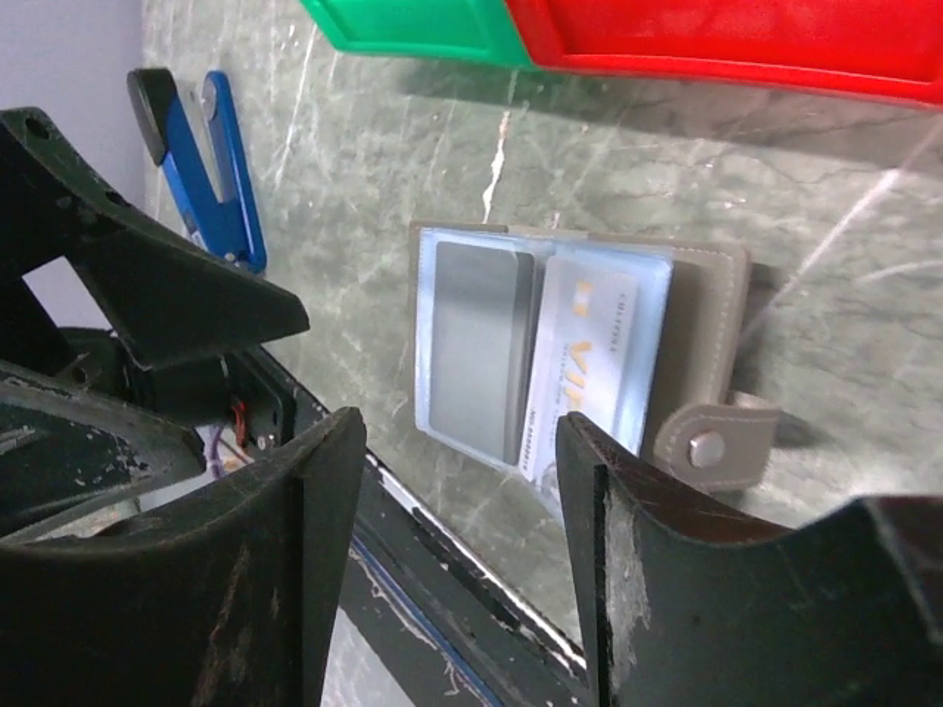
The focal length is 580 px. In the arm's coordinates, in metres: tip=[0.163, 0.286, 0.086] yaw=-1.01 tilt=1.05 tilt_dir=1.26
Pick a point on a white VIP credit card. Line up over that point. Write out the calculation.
White VIP credit card: pixel (587, 305)
Where the gripper would land: (594, 386)
Gap right in the picture: about -0.007 m
Gap up in the picture: about 0.025 m
Picture right, in the arm's axes = (cos(yaw), sin(yaw)) = (cos(-1.01), sin(-1.01)) = (0.532, -0.847)
Picture up, in the arm's axes = (-sin(yaw), cos(yaw)) = (0.847, 0.532)
Move = gap right * picture right + gap up * picture up = -0.007 * (0.532, -0.847) + 0.025 * (0.847, 0.532) = (0.017, 0.019) m
New position = tip + move = (0.163, 0.286) + (0.017, 0.019) = (0.180, 0.305) m
Length of the move = sqrt(0.017^2 + 0.019^2) = 0.025 m
Lined up before the move (within 0.02 m)? 0.025 >= 0.02, so no
